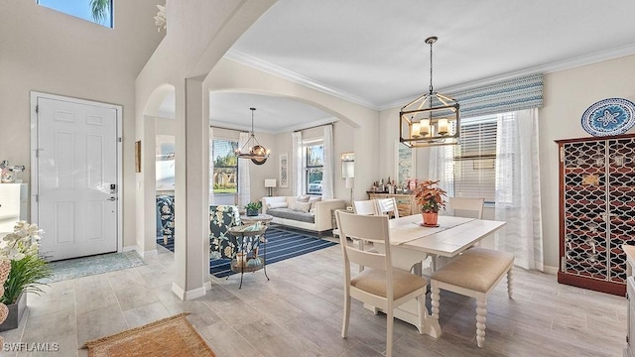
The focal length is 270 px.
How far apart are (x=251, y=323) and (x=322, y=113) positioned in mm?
4891

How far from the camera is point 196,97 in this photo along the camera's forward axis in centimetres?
285

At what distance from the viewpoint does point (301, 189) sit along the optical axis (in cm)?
748

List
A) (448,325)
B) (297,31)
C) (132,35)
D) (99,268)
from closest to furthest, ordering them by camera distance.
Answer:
(448,325) → (297,31) → (99,268) → (132,35)

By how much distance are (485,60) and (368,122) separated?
2.22 metres

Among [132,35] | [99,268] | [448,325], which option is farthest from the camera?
[132,35]

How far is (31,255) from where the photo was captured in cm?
235

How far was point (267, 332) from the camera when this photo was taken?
2186 millimetres

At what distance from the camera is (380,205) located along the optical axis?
328cm

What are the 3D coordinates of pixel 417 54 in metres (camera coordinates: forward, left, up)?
(3.31, -1.21, 1.51)

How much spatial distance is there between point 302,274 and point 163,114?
16.0 feet

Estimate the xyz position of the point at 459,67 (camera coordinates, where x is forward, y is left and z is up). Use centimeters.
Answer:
(372, -194, 151)

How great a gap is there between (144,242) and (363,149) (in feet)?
13.2

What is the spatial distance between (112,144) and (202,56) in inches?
119

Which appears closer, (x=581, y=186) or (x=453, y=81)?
(x=581, y=186)

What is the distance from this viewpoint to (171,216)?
5.17m

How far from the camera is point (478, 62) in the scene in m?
3.56

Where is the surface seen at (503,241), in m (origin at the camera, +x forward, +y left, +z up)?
(3.95, -2.69, -0.91)

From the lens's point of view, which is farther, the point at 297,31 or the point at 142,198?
the point at 142,198

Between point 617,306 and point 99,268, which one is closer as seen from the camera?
point 617,306

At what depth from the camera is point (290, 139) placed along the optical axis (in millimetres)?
7922

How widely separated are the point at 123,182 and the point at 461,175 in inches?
218

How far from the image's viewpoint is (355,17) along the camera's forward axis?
2609mm
